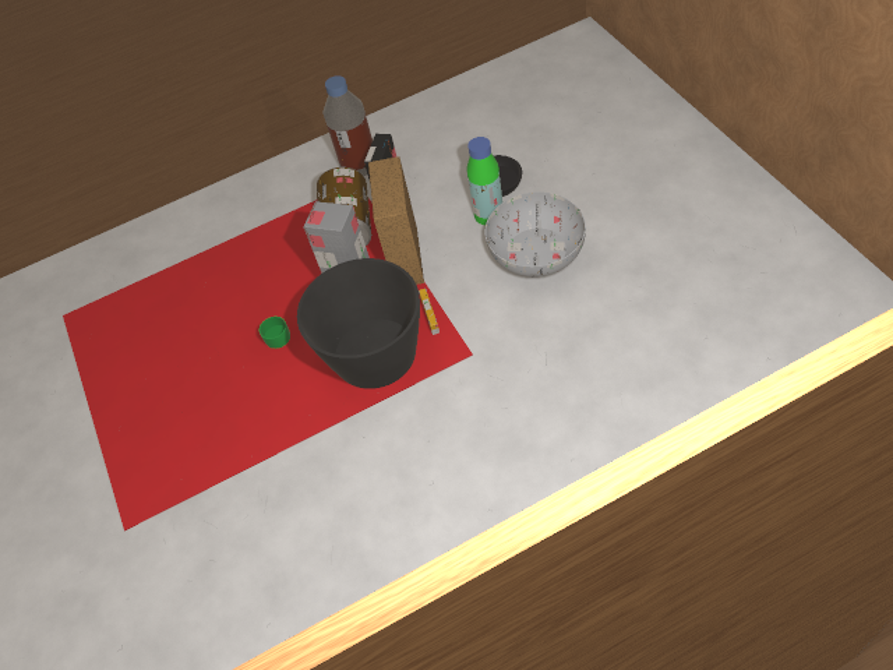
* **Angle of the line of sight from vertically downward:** 36 deg
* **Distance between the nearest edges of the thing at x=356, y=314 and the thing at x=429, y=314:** 2.0 cm
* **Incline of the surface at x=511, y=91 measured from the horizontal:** 0 deg
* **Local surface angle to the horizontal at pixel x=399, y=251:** 90 deg
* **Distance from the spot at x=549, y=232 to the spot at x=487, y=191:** 10.4 cm
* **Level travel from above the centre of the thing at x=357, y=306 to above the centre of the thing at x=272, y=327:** 14.2 cm
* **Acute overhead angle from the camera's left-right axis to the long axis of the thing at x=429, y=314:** 75 deg
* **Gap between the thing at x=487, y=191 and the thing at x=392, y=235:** 8.5 cm
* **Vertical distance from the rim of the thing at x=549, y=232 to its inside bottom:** 4.5 cm
